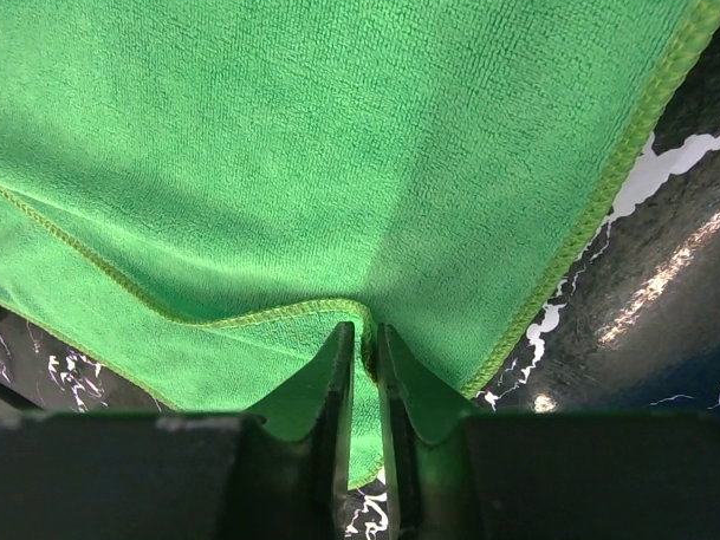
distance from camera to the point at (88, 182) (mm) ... 180
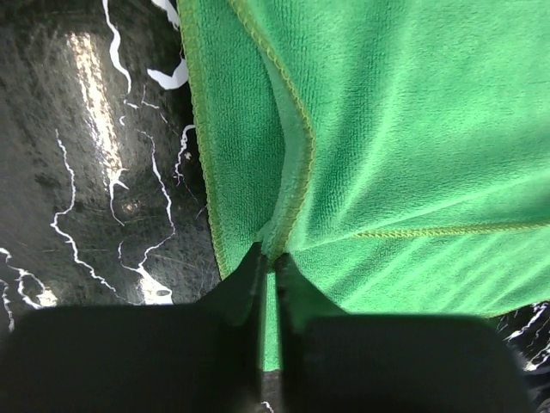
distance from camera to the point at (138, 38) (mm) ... 111
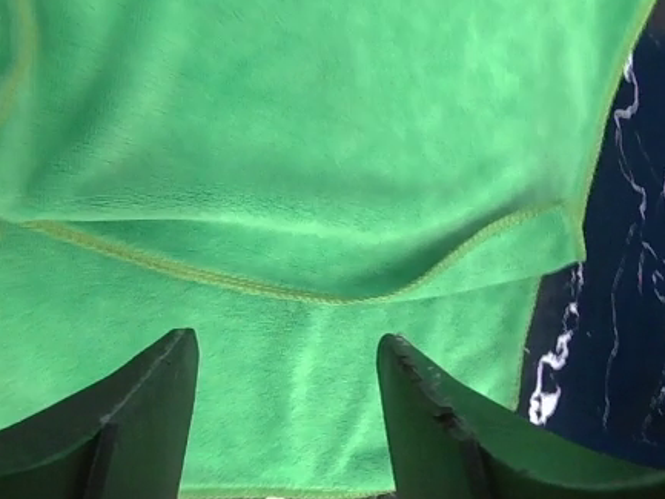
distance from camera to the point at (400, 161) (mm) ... 272
